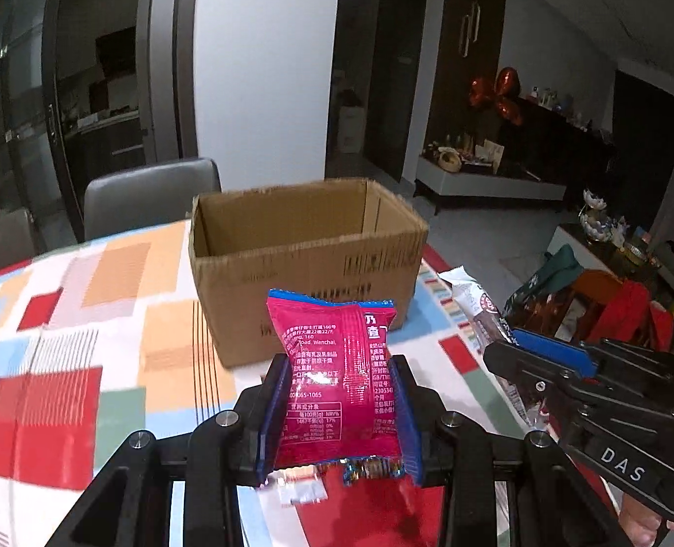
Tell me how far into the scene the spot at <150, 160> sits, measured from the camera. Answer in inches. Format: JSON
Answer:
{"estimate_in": 50.6}
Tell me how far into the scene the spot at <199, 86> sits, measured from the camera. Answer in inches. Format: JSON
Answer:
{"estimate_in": 38.2}
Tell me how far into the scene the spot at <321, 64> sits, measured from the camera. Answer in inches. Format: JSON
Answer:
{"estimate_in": 42.4}
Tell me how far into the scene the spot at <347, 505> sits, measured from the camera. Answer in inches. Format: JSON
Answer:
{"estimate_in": 8.3}
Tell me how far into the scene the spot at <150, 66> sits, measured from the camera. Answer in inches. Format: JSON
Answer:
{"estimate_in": 38.0}
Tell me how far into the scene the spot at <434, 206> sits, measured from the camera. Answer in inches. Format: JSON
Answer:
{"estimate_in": 94.7}
